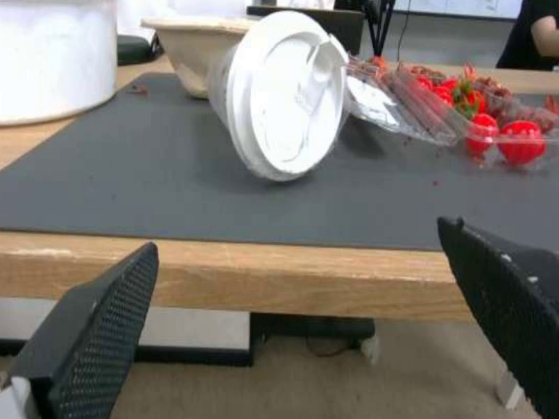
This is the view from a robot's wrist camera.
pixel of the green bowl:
Not in frame
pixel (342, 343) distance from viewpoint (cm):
125.0
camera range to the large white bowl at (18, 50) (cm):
28.9
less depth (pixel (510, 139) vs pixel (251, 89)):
pixel (251, 89)
